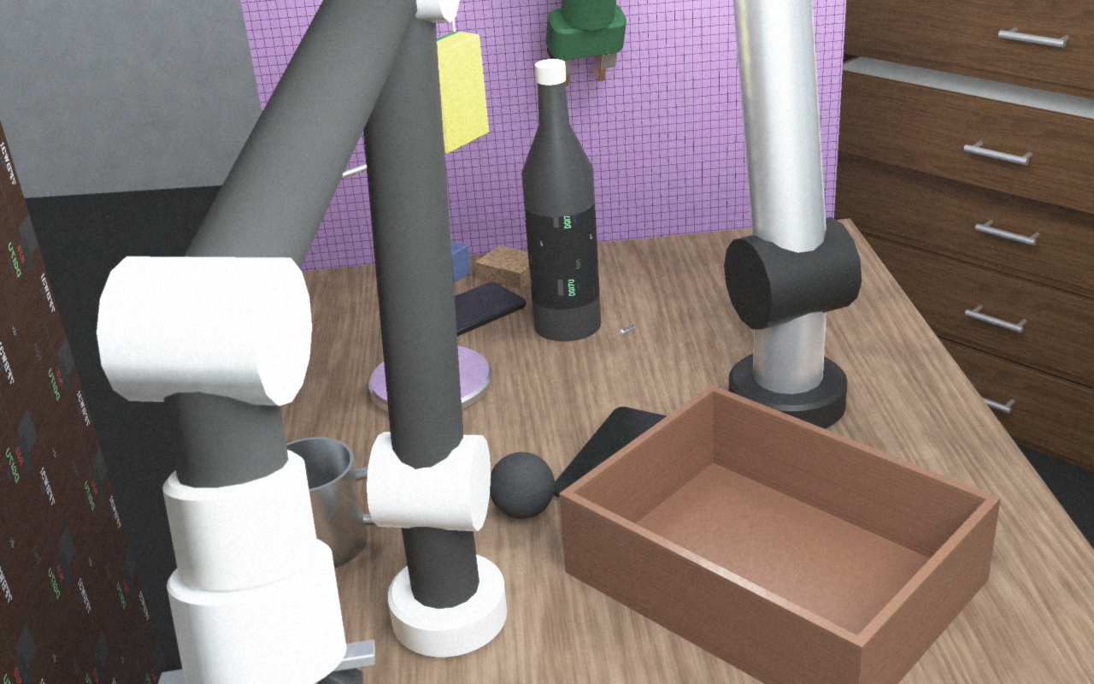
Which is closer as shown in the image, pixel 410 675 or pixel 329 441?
pixel 410 675

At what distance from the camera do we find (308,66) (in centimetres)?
66.5

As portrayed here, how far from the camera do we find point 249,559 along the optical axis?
569mm

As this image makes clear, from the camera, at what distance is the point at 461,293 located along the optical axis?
4.705 ft

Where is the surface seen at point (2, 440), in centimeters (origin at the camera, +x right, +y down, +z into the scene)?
(-60.1, 10.9, 133.8)

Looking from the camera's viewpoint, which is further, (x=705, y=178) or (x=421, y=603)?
(x=705, y=178)

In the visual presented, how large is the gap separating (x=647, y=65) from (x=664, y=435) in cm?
66.5

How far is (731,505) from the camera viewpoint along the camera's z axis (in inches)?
41.80

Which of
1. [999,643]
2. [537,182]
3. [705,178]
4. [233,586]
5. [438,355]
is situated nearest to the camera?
[233,586]

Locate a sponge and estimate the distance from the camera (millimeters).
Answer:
(461, 90), 1150 millimeters

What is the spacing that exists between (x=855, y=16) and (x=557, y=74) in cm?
104.4

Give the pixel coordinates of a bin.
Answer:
(781, 538)

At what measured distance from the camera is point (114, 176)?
353.9cm

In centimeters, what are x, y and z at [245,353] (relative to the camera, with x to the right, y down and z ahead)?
(-13.4, 0.5, 53.8)

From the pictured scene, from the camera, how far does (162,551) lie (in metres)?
2.092

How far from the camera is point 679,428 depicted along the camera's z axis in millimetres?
1056

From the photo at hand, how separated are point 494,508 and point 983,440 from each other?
457 mm

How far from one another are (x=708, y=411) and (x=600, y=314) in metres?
0.300

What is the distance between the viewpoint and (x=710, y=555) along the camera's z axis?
1007 millimetres
